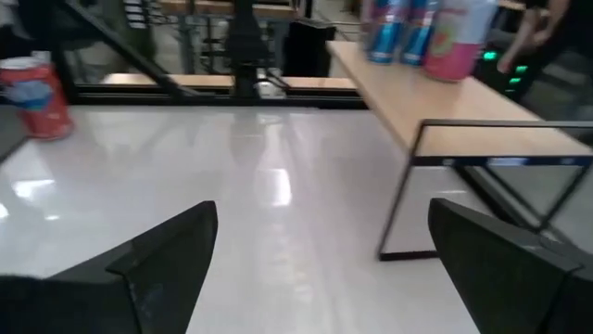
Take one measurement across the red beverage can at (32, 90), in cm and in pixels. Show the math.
Actual size ≈ 12.6 cm
Opposite edges: (22, 58), (49, 139)
Size in pixels = √((49 - 22)² + (139 - 58)²) = 85 px
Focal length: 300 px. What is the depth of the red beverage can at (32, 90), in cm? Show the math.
Depth = focal length · actual size / size in pixels = 300 · 12.6 / 85 = 44.5 cm
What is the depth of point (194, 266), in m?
0.087
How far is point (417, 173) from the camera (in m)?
0.501
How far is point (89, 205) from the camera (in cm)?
39.2
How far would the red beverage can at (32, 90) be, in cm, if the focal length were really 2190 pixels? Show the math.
Depth = focal length · actual size / size in pixels = 2190 · 12.6 / 85 = 324.6 cm
